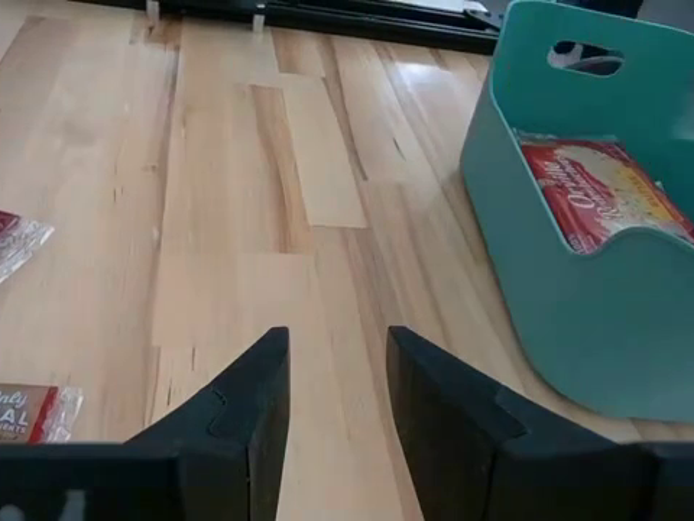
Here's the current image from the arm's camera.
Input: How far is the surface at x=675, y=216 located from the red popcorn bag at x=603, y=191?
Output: around 0.053 meters
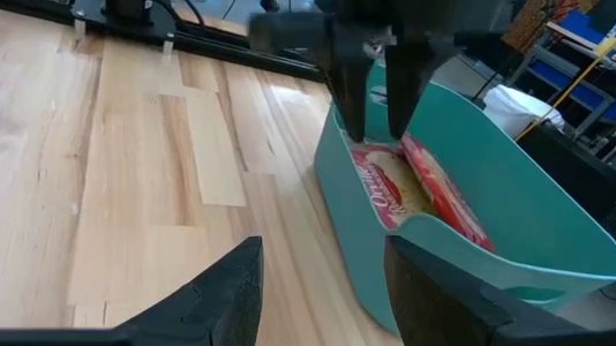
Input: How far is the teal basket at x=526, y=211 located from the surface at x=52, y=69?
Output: around 0.494 meters
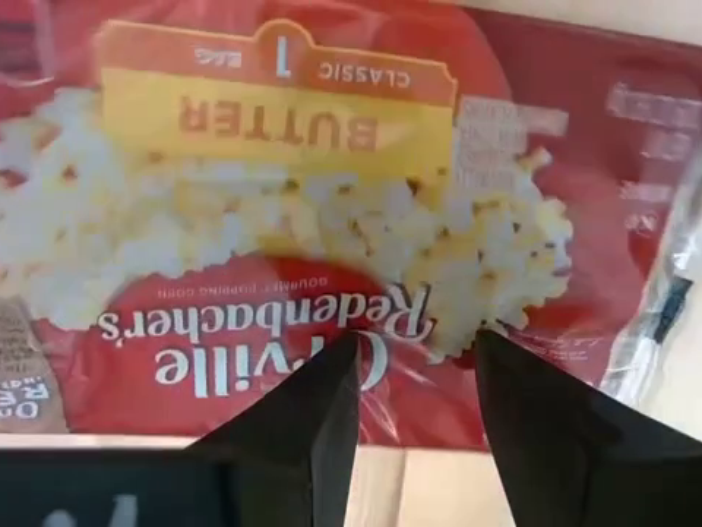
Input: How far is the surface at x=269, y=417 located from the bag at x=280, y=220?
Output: around 0.044 meters
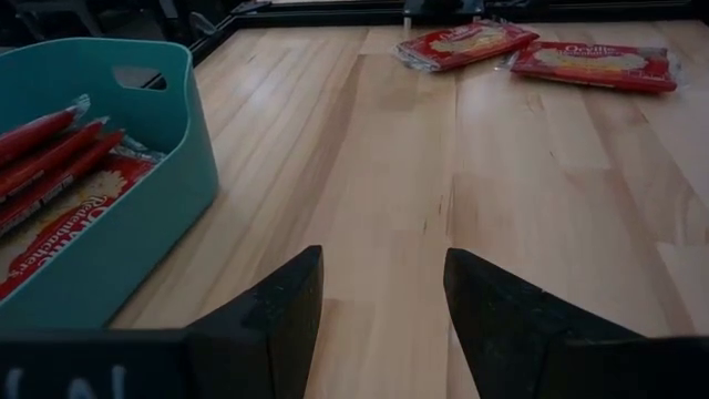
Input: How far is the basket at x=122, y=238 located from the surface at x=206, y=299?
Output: around 0.067 meters
